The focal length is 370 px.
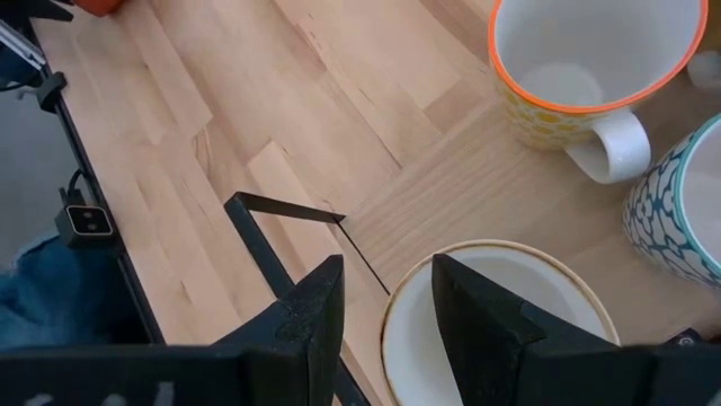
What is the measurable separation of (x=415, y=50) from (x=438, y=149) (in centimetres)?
12.3

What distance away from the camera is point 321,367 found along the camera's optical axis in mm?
72

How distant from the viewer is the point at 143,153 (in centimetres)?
46.3

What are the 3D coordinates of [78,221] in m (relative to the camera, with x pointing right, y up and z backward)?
(-0.328, -0.017, -0.423)

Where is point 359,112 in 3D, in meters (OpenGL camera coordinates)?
(0.001, 0.094, -0.362)

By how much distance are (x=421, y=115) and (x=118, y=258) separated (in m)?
0.40

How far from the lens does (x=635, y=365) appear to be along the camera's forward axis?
1.51 inches

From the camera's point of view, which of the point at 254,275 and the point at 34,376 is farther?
the point at 254,275

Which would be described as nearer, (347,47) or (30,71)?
(347,47)

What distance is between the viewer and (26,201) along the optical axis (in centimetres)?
178.7

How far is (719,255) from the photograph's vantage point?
21.8cm

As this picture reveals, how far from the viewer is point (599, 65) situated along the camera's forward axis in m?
0.24

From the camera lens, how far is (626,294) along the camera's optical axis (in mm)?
231

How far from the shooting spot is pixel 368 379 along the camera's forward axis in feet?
1.07

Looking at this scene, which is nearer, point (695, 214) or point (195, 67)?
point (695, 214)

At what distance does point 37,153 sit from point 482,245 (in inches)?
92.26

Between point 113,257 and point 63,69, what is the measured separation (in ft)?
1.03

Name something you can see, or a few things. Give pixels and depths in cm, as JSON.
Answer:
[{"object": "cream mug", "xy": [419, 344], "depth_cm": 16.5}]
